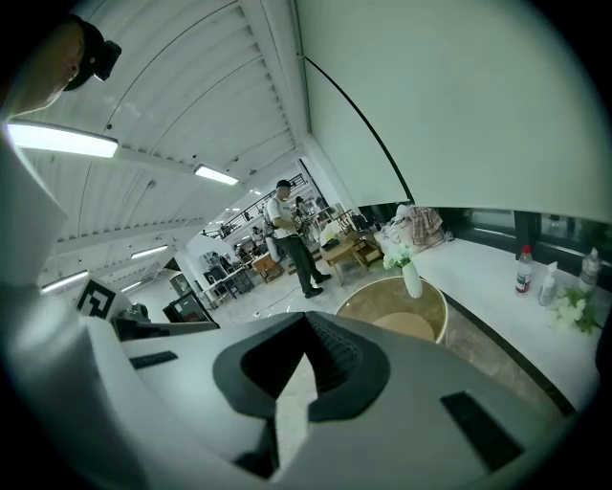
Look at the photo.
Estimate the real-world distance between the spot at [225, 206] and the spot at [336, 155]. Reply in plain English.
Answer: About 3.50 metres apart.
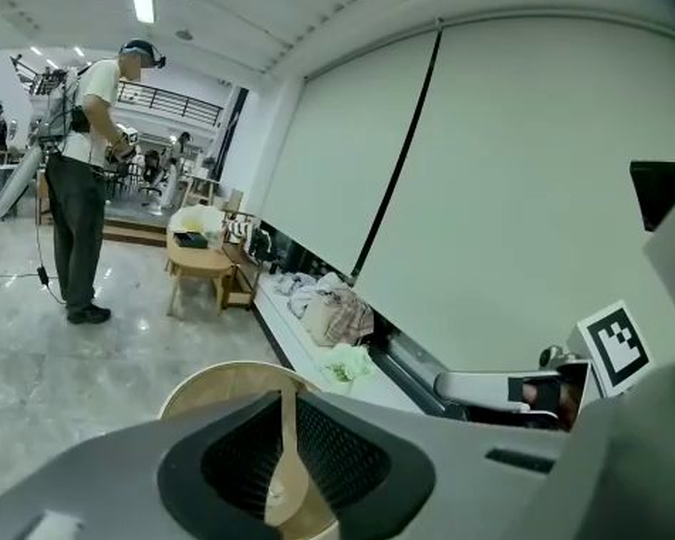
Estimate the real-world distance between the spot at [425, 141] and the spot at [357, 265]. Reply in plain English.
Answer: About 0.80 metres apart.
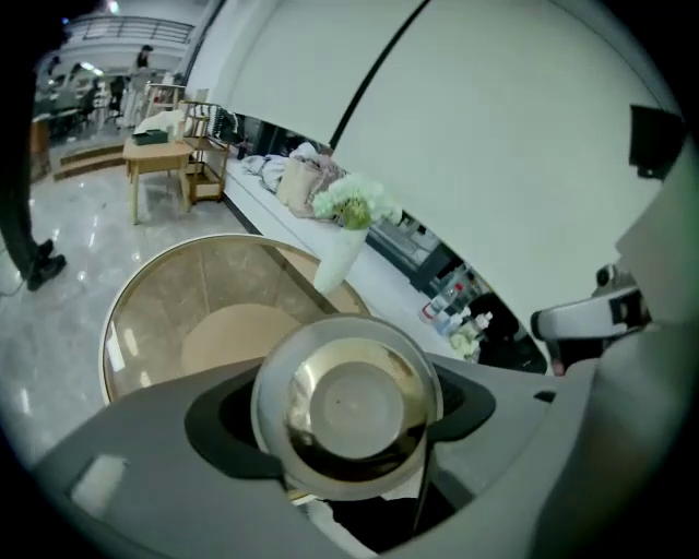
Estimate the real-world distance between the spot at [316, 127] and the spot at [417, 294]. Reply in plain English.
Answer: About 1.15 metres apart.
